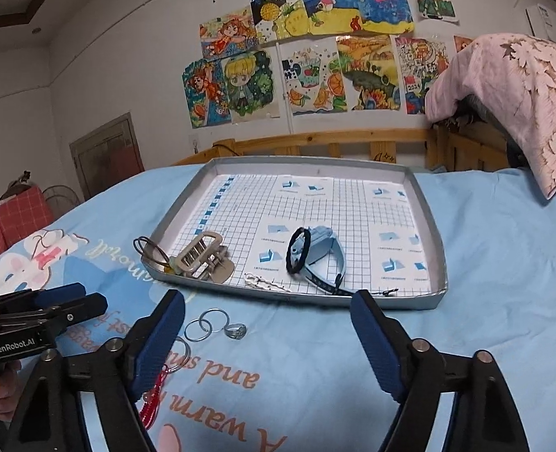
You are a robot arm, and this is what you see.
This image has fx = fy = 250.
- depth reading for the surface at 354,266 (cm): 27.9
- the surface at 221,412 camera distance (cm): 14.0
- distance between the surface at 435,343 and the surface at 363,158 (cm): 105.1
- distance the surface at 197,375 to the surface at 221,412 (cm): 4.2
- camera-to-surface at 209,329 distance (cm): 22.9
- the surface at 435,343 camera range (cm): 17.0
